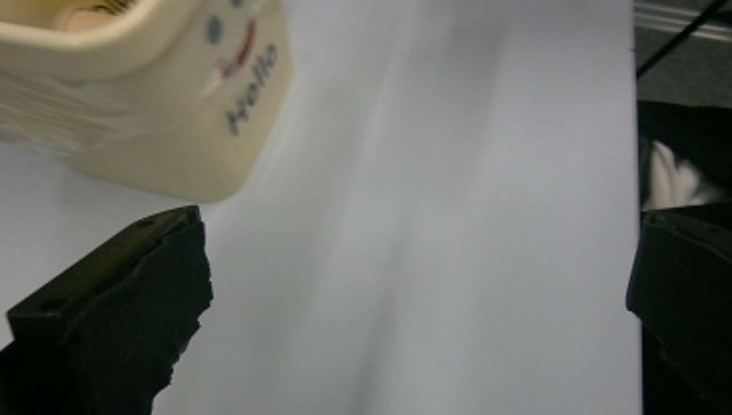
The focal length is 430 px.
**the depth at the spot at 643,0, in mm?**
Approximately 1172 mm

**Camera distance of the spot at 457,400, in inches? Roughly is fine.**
Approximately 9 in

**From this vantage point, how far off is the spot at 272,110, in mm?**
Approximately 307 mm

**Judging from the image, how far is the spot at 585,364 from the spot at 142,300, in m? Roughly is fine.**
Approximately 0.24 m

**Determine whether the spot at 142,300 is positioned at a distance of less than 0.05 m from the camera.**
No

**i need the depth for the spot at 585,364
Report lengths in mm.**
Approximately 240 mm

